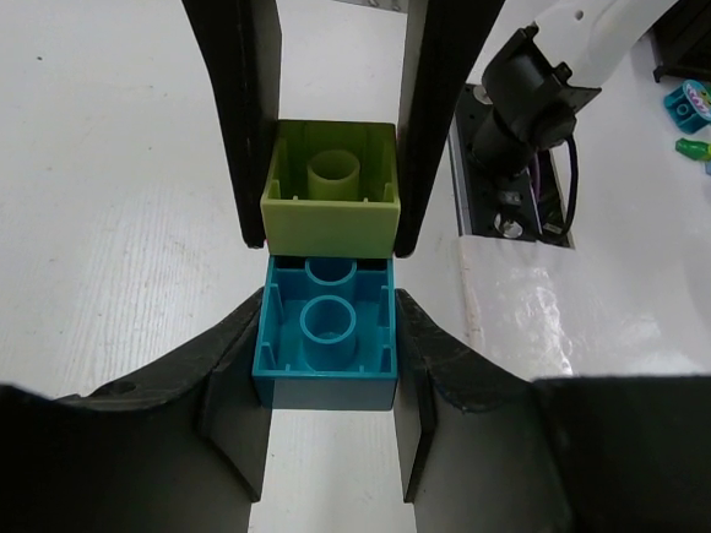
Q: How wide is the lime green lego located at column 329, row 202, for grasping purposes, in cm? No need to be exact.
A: approx. 3 centimeters
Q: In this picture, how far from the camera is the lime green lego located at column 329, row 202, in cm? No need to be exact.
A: approx. 11 centimeters
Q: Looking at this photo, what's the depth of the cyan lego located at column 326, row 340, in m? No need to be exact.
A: approx. 0.12 meters
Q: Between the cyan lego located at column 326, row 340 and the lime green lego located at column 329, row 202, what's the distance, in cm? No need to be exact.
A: approx. 4 centimeters
